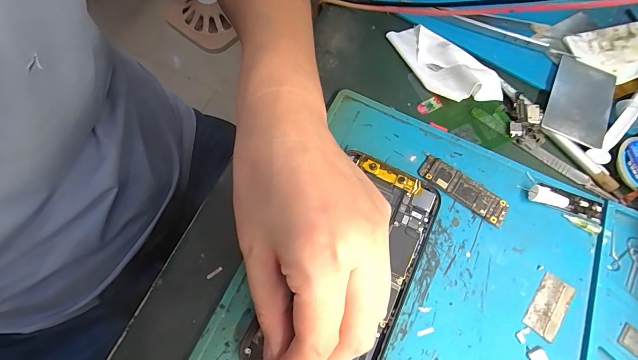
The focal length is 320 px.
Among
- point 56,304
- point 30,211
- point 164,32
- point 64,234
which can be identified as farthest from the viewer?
point 164,32

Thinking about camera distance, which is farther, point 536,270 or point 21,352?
point 21,352

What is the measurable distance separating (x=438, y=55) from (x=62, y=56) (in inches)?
10.81

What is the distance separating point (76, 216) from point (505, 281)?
336 mm

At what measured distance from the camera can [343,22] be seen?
284 millimetres

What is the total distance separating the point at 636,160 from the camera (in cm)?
23.0

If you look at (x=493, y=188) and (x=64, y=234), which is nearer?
(x=493, y=188)

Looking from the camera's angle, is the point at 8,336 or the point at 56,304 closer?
the point at 56,304

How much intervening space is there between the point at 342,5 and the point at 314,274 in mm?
249

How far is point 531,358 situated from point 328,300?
0.479 ft

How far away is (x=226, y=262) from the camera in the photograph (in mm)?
203

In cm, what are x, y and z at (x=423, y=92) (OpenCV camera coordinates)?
(8.3, -7.0, 25.7)

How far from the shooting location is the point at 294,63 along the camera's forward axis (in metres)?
0.184

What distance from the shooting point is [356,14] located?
0.284m

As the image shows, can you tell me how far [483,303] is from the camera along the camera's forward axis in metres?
0.201

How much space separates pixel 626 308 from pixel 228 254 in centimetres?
25.1

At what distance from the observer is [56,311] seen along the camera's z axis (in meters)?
0.325

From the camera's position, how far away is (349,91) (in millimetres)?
251

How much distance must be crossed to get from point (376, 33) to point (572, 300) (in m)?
0.242

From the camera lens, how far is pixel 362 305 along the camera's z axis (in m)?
0.141

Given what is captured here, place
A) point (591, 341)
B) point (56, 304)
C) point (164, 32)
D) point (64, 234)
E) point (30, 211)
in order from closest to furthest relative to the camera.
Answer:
point (591, 341) < point (30, 211) < point (64, 234) < point (56, 304) < point (164, 32)

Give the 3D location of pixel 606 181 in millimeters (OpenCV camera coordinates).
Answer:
(206, 1, 230)

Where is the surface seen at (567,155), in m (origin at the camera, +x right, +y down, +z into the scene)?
(0.186, -0.018, 0.240)
